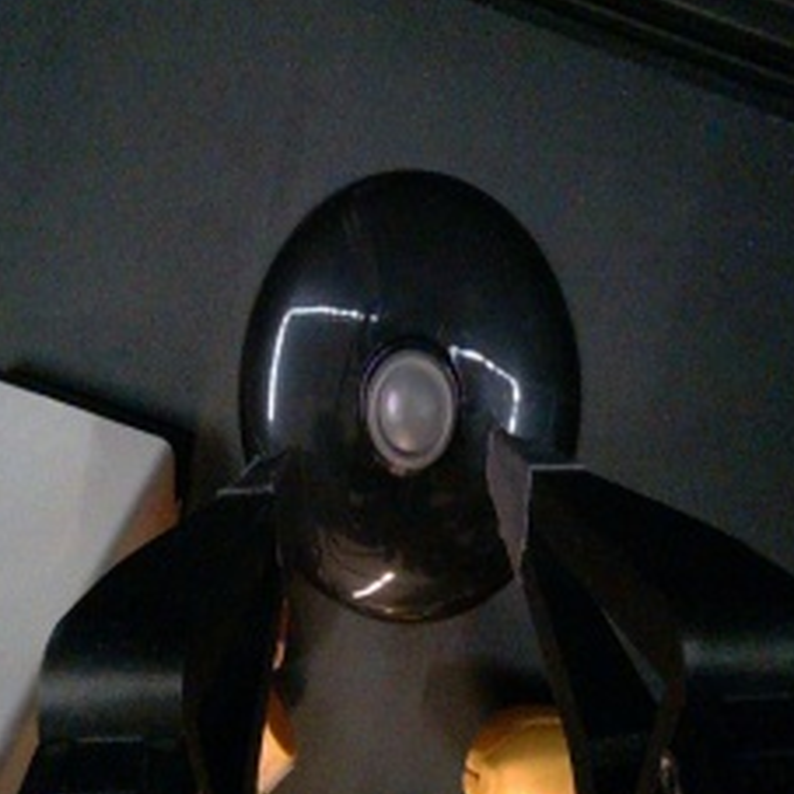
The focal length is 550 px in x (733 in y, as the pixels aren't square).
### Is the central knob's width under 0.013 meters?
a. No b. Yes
a

